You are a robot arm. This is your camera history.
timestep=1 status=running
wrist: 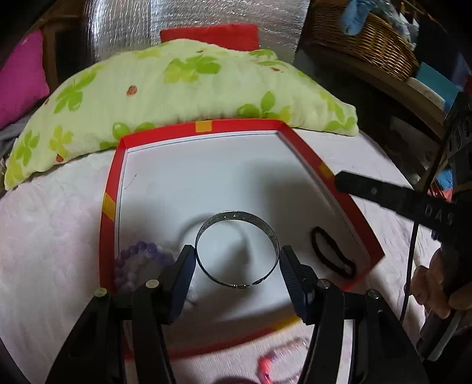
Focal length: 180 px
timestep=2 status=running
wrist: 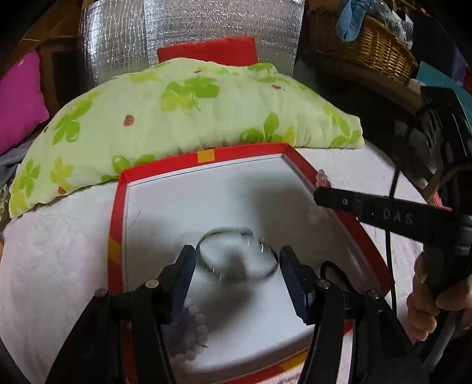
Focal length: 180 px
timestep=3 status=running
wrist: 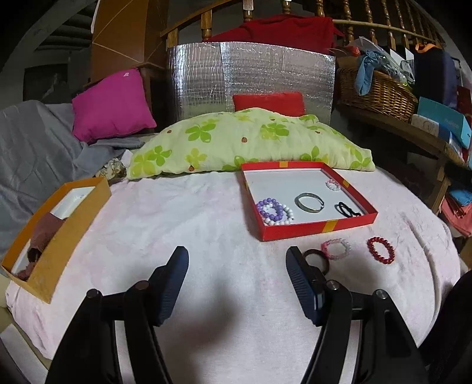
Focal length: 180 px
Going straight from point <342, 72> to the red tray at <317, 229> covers 0.966 m.
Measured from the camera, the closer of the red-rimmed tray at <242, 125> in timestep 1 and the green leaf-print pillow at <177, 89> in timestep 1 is the green leaf-print pillow.
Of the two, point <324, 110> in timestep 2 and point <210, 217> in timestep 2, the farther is point <324, 110> in timestep 2.
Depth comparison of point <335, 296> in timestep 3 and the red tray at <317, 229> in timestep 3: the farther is the red tray at <317, 229> in timestep 3.
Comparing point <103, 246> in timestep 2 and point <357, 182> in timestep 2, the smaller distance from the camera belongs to point <103, 246> in timestep 2.
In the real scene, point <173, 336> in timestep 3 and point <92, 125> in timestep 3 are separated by 0.769 m, point to point.
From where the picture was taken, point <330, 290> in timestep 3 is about 0.069 m away.
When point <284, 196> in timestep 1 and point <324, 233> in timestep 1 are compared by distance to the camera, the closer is point <324, 233> in timestep 1.
